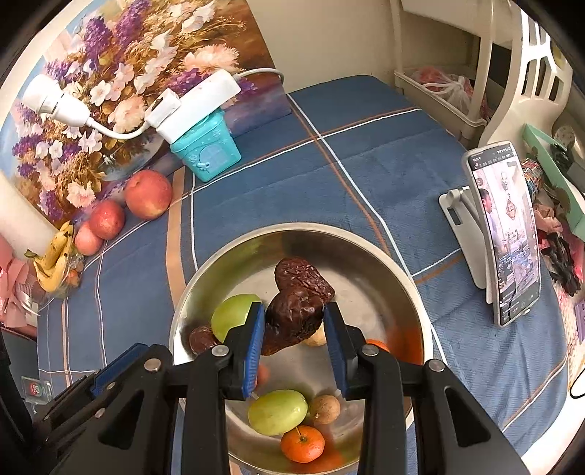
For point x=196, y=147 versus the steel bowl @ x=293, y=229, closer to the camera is the steel bowl @ x=293, y=229.
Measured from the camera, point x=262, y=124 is 32cm away.
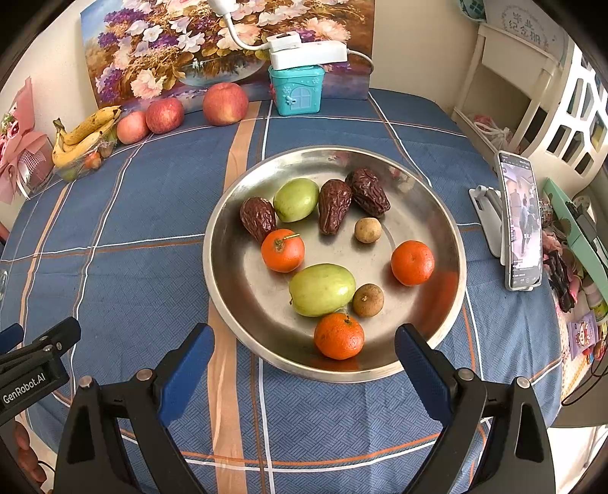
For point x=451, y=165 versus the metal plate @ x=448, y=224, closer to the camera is the metal plate @ x=448, y=224.
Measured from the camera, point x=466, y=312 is 18cm away.
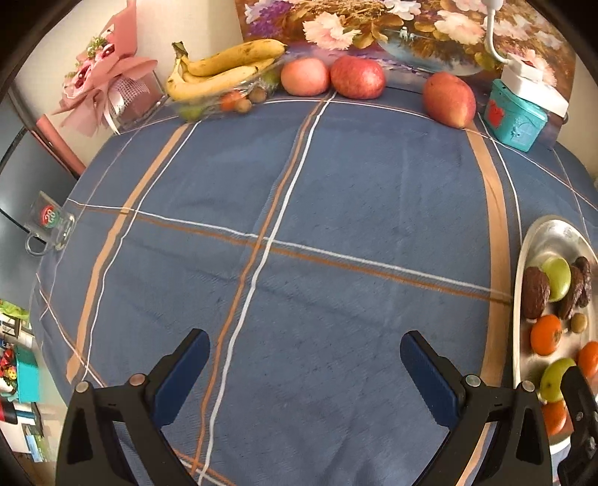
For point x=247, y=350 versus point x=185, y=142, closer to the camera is point x=247, y=350.
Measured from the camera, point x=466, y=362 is 12cm away.
